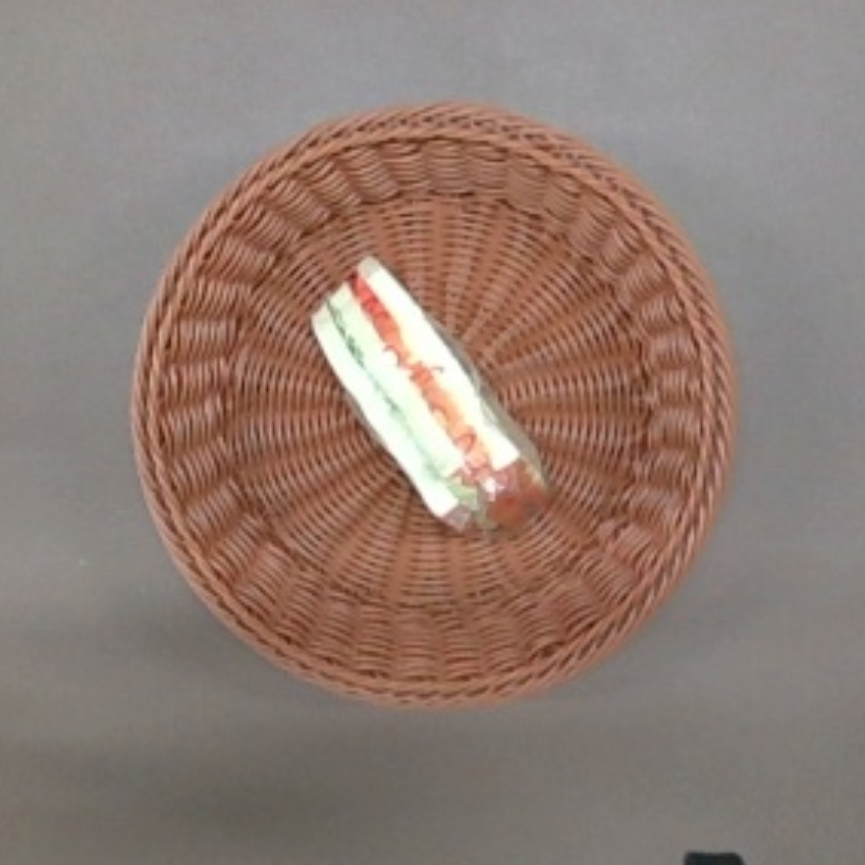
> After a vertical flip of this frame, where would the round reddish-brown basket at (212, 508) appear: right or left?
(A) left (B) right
(A)
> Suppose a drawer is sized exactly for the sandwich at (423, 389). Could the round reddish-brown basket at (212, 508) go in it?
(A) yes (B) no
(B)
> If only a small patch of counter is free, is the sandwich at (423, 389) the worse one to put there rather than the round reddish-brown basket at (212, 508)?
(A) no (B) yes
(A)
